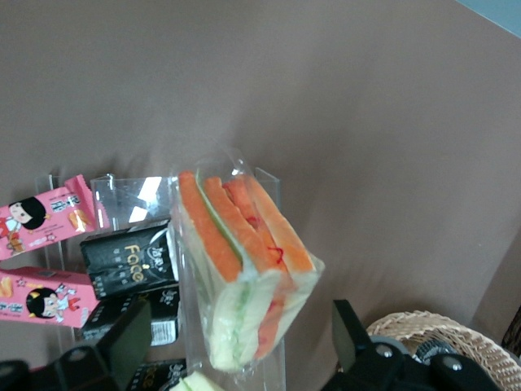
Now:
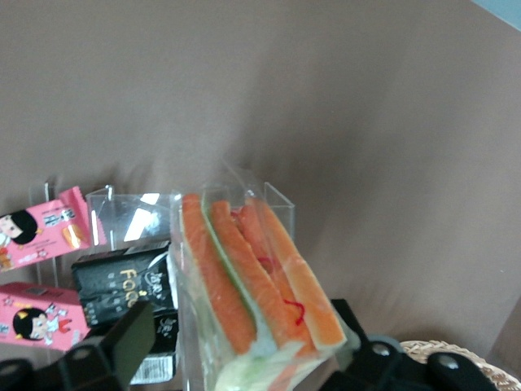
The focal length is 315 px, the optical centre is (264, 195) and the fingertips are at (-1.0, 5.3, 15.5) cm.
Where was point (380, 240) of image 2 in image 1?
[365, 221]
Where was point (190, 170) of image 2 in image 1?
[185, 158]
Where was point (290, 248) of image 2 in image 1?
[273, 210]
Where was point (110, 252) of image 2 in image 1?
[114, 232]
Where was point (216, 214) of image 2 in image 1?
[209, 186]
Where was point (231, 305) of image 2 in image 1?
[222, 250]
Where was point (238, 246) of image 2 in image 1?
[228, 209]
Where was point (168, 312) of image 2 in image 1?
[170, 284]
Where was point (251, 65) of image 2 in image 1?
[240, 59]
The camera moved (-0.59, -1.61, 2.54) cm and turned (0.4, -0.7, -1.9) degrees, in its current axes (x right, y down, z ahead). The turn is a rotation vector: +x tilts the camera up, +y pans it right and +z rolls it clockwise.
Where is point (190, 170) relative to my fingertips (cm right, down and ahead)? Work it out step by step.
Same point in image 1: (185, 158)
Lens distortion: small
Without the rotation = (185, 158) rotated by (-0.4, 0.7, 1.9) degrees = (190, 158)
Parallax in y = 158 - 170 = -12 px
Pixels from centre = 158 - 195 = -37 px
Depth = (focal length * move down - pixels from centre * move ahead) / parallax = (315 * (-1.61) - (-37) * 2.54) / (-12) = (-507.15 - (-93.98)) / (-12) = -413.17 / (-12) = 34.4 cm
Right of the camera = (x - centre x) * depth / focal length = (190 - 264) * 34.4 / 315 = -8.1 cm
Down from the camera = (y - centre y) * depth / focal length = (170 - 195) * 34.4 / 315 = -2.7 cm
Offset = (right, down, depth) - fingertips = (-8.1, -2.7, 34.4) - (-1.0, 5.3, 15.5) = (-7.1, -8.0, 18.9) cm
Between the fingers? no
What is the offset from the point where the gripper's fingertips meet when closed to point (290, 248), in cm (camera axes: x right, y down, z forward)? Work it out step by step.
Same point in image 1: (273, 210)
Lens distortion: small
Without the rotation = (273, 210) rotated by (-0.4, 0.7, 1.9) degrees = (276, 213)
Parallax in y = 213 - 248 = -35 px
Pixels from centre = 213 - 195 = 18 px
Depth = (focal length * move down - pixels from centre * move ahead) / parallax = (315 * (-1.61) - 18 * 2.54) / (-35) = (-507.15 - 45.72) / (-35) = -552.87 / (-35) = 15.8 cm
Right of the camera = (x - centre x) * depth / focal length = (290 - 264) * 15.8 / 315 = 1.3 cm
Down from the camera = (y - centre y) * depth / focal length = (248 - 195) * 15.8 / 315 = 2.7 cm
Offset = (right, down, depth) - fingertips = (1.3, 2.7, 15.8) - (-1.0, 5.3, 15.5) = (2.3, -2.6, 0.3) cm
Between the fingers? no
